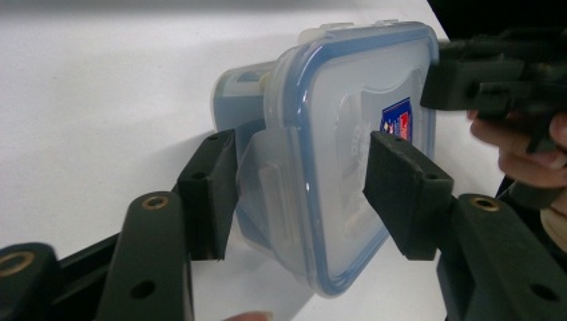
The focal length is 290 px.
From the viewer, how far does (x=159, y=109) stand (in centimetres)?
13.5

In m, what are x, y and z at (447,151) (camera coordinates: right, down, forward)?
(0.184, -0.010, 0.324)

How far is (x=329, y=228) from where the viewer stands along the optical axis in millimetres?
103

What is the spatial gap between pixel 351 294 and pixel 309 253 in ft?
0.29

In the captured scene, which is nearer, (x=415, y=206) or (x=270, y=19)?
(x=415, y=206)

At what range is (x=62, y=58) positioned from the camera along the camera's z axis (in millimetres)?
117

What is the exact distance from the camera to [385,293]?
0.18 m

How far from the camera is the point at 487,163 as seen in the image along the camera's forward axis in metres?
0.39

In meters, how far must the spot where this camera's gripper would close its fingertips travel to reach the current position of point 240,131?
0.02

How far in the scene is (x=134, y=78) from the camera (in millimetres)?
132

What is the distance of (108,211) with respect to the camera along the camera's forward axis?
10.9cm

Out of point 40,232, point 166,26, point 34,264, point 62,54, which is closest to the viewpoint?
point 34,264

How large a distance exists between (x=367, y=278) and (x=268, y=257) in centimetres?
7.4

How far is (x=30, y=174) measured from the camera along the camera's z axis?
9.9cm

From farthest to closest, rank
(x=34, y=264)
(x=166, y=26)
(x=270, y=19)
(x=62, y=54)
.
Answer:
1. (x=270, y=19)
2. (x=166, y=26)
3. (x=62, y=54)
4. (x=34, y=264)

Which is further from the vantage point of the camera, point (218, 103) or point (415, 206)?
point (218, 103)

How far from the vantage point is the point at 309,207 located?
94 millimetres

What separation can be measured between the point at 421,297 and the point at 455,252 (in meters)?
0.17

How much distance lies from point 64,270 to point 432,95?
15.1cm

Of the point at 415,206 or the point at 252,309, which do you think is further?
the point at 252,309

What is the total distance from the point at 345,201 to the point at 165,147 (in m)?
0.08

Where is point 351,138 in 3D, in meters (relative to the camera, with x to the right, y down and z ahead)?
(0.025, -0.008, 0.109)

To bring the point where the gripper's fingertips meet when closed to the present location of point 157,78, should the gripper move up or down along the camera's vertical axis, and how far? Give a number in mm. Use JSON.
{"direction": "up", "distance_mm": 35}

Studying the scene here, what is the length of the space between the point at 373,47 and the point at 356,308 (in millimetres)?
139

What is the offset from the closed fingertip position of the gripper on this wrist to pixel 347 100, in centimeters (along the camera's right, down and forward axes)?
(1.8, -1.7, -0.4)

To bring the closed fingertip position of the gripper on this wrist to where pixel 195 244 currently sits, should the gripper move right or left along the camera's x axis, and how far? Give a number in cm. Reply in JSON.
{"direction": "left", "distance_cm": 2.9}

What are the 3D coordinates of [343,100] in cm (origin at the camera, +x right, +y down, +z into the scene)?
(2.1, -2.1, 10.2)
